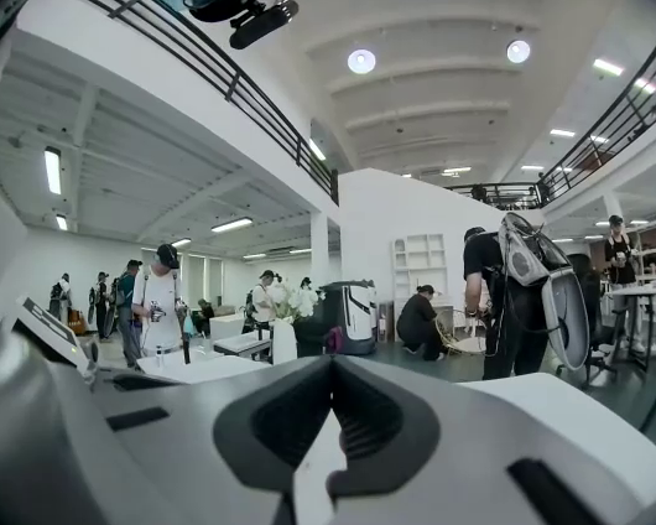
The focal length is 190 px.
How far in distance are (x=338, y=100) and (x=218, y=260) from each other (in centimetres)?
759.8

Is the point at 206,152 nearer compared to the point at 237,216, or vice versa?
the point at 206,152

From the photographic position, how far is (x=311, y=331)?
188.8cm

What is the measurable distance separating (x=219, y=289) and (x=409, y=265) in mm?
7526

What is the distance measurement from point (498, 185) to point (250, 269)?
1027.7cm

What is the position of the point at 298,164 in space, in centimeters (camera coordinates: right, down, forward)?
(-52.7, -176.6, 311.5)

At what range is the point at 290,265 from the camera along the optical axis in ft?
25.518

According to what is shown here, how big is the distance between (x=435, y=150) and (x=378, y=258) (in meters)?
6.171

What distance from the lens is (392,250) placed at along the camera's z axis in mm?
3737

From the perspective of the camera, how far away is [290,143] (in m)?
2.959

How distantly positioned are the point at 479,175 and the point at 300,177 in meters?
9.673

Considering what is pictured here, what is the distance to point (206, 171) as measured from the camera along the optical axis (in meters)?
2.324

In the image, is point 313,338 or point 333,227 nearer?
point 313,338

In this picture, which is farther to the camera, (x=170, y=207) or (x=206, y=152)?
(x=170, y=207)

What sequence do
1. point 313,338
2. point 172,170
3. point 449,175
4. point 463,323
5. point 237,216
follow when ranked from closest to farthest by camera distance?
point 313,338, point 172,170, point 463,323, point 237,216, point 449,175

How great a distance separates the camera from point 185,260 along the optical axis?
6228mm

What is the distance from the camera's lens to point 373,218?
402.9 centimetres

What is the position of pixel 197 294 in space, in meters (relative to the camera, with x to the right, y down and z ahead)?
(-5.215, 1.249, 6.566)

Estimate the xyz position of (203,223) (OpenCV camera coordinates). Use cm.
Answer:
(-316.9, -99.6, 423.0)

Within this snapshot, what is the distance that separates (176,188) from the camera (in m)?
2.578

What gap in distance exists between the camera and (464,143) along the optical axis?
5638 millimetres

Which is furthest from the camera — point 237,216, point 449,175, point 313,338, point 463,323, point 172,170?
point 449,175

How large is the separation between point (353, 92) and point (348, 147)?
183.6cm
